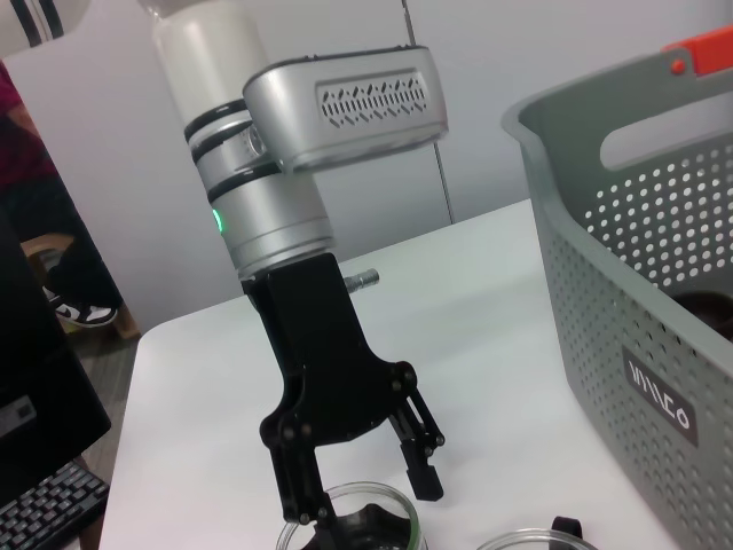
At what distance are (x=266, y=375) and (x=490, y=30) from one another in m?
0.406

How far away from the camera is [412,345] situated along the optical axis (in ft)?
1.829

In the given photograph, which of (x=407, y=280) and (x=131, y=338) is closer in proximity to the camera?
(x=407, y=280)

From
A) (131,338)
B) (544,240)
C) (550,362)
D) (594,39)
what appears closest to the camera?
(544,240)

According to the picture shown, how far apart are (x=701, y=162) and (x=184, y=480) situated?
0.411 m

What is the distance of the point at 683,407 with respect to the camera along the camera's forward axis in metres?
0.283

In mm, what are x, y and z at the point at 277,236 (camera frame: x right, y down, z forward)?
(-46, -21, 332)

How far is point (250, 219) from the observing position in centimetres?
33.3

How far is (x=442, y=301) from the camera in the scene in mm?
602

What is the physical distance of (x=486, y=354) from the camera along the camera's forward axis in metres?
0.520

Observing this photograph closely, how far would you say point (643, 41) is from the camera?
2.391 ft

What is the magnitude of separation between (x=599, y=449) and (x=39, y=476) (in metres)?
0.583

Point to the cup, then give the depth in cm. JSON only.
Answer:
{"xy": [356, 529], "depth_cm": 37.5}

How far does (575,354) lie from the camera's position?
0.407 m

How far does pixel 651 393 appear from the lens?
0.309 m

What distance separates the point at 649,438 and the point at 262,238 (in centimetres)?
20.6

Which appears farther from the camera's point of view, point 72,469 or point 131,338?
point 131,338

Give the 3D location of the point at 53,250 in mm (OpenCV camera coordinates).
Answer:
(-966, -88, 2112)
